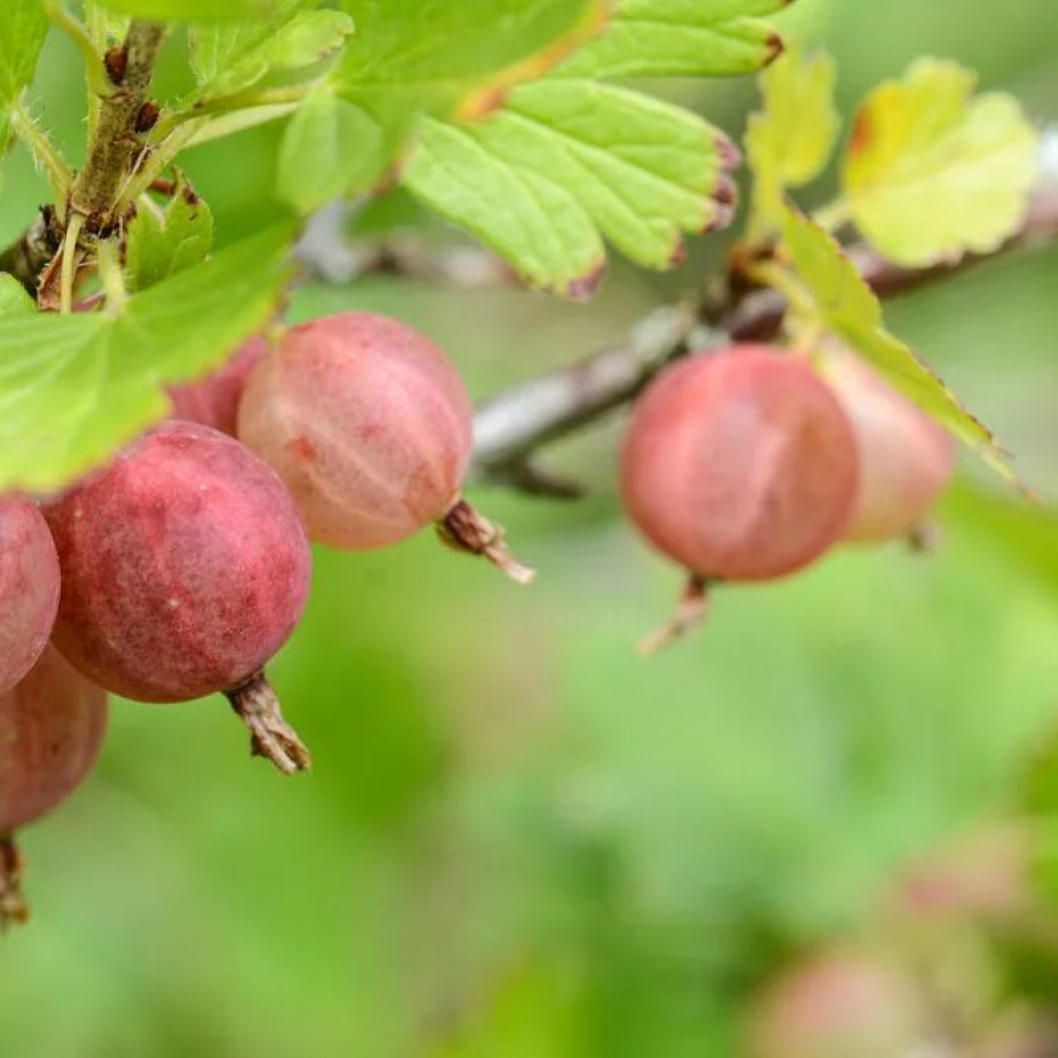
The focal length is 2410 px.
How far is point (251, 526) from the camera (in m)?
0.157
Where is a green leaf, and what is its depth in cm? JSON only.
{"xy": [51, 380], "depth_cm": 14.8}
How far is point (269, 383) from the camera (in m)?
0.173
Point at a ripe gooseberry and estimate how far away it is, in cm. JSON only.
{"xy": [185, 575], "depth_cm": 15.5}
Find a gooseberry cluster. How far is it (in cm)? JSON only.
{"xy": [115, 580], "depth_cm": 15.6}
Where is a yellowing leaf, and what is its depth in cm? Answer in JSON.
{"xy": [871, 331], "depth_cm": 17.5}
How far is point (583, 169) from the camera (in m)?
0.180
